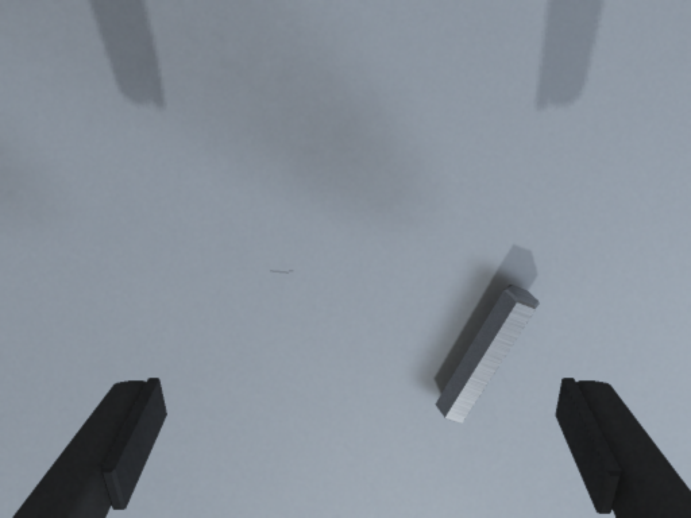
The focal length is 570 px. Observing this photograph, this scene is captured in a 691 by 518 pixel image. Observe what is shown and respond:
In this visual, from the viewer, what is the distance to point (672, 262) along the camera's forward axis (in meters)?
0.14

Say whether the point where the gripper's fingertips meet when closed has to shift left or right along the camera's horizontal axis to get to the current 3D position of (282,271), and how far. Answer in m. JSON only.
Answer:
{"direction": "left", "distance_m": 0.018}

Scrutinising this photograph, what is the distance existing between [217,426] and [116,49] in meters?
0.10

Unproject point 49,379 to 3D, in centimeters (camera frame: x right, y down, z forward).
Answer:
(-8.3, 3.4, 16.0)

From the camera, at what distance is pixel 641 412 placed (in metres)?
0.16

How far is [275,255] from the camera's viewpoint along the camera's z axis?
14.0cm

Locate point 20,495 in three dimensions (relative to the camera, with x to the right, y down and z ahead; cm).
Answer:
(-10.3, 7.5, 18.2)

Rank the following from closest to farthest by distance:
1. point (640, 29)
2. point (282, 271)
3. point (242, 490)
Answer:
1. point (640, 29)
2. point (282, 271)
3. point (242, 490)

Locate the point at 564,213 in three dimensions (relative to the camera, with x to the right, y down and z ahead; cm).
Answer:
(5.0, -1.0, 13.2)

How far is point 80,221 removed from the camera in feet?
0.45

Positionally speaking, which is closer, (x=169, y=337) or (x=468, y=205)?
(x=468, y=205)

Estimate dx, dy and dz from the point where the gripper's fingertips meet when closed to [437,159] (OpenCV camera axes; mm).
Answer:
(18, -48, 17)

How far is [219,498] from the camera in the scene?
179mm

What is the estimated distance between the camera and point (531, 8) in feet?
0.37

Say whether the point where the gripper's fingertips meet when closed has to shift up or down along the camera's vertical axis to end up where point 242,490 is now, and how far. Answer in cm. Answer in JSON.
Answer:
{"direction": "down", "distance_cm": 4.5}

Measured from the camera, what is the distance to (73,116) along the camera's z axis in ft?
0.41

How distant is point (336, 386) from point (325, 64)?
0.09 meters

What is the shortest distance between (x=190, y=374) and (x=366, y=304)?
5.3 centimetres

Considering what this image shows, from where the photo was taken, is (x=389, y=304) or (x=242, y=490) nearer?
(x=389, y=304)

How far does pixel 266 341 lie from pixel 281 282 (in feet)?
0.06

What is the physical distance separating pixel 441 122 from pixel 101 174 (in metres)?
0.08

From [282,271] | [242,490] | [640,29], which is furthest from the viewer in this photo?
[242,490]

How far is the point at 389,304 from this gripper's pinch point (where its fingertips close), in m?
0.04

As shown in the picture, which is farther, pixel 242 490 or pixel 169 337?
pixel 242 490

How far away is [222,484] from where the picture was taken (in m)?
0.18

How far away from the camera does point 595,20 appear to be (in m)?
0.11

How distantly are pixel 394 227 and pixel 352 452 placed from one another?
7.3 centimetres
